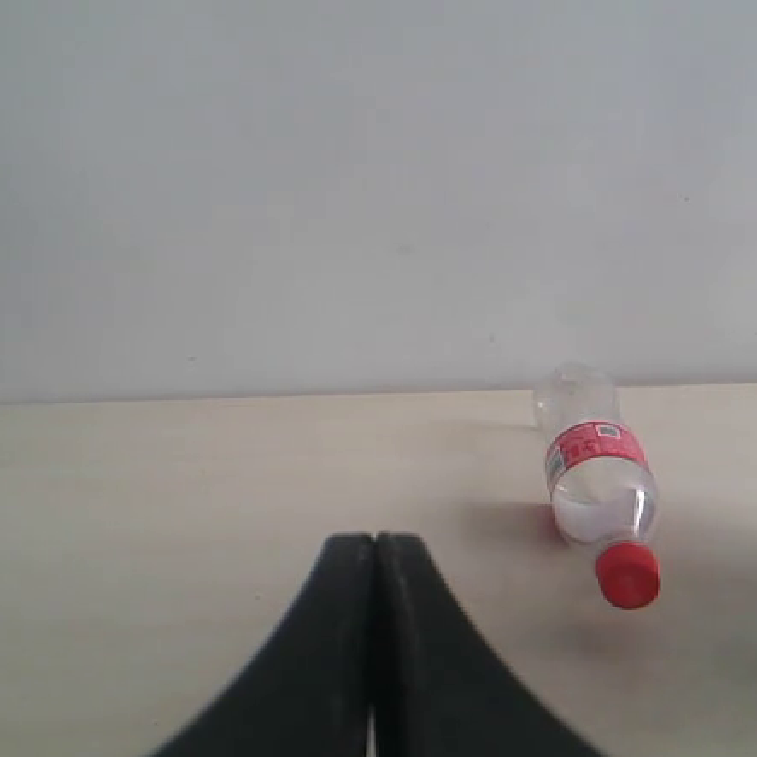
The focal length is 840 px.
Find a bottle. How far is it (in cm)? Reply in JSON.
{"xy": [602, 486], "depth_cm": 47.2}
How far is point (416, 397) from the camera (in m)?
0.711
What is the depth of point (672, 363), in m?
0.755
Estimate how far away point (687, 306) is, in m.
0.728
